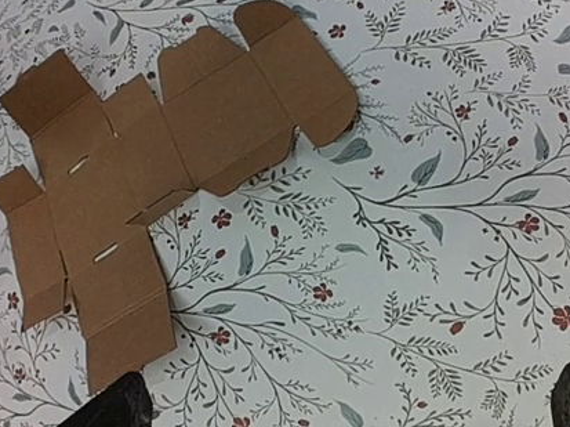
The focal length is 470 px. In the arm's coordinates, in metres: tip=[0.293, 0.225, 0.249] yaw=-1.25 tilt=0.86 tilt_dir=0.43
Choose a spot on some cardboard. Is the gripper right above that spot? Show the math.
Cardboard: pixel (120, 158)
Going straight down, the gripper lands at: (393, 370)
Gap right in the image ≈ -0.251 m
Gap up in the image ≈ 0.187 m
Image right, in the arm's axes = (cos(yaw), sin(yaw)) = (cos(-1.25), sin(-1.25)) = (0.315, -0.949)
Image up, in the arm's axes = (-sin(yaw), cos(yaw)) = (0.949, 0.315)
Move = gap right × image right + gap up × image up = -0.251 × (0.315, -0.949) + 0.187 × (0.949, 0.315) = (0.098, 0.297) m
Goal = tip + move = (0.293, 0.225) + (0.098, 0.297) = (0.391, 0.522) m
Length of the move = √(0.098² + 0.297²) = 0.313 m
Lined up (within 0.02 m)? 0.313 ≥ 0.02, so no
